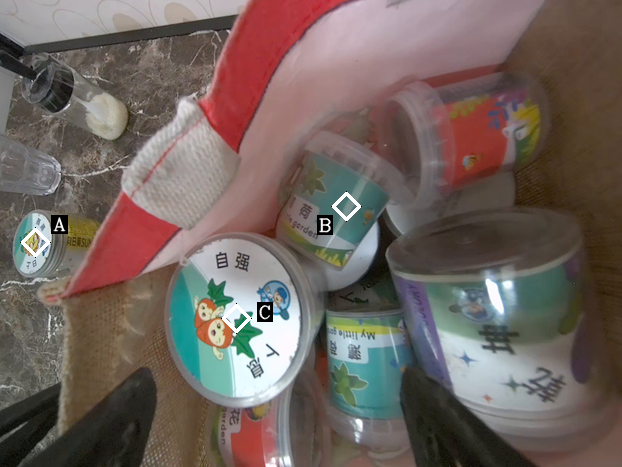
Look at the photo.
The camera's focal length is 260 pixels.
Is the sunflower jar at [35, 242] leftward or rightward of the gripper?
left
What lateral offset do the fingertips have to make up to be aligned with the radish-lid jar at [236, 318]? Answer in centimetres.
2.2 cm to the left
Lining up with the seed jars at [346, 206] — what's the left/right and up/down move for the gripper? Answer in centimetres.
4.0 cm to the right / 3.1 cm up
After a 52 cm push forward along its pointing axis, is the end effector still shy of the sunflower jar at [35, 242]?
no
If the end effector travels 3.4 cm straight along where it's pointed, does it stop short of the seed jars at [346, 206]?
yes
